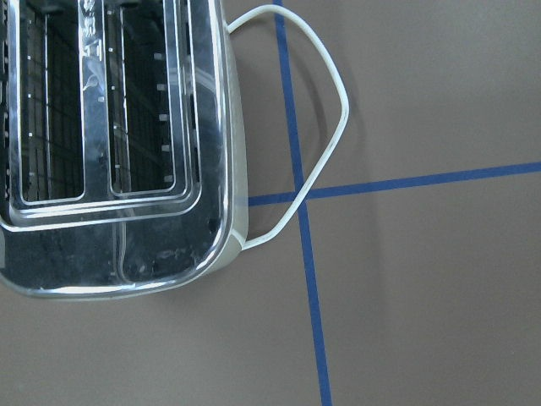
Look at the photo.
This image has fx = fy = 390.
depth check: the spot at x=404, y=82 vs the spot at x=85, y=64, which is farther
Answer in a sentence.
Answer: I'd go with the spot at x=404, y=82.
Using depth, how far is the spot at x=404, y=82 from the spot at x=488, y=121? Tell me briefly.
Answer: Close to 0.097 meters.
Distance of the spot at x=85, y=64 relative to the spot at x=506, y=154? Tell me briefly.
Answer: Somewhere around 0.400 meters.
